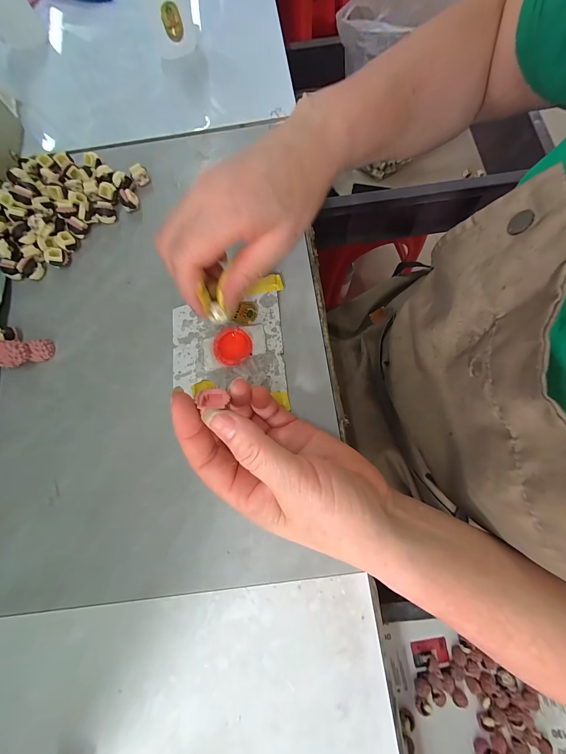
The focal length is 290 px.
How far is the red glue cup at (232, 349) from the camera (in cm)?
23.0
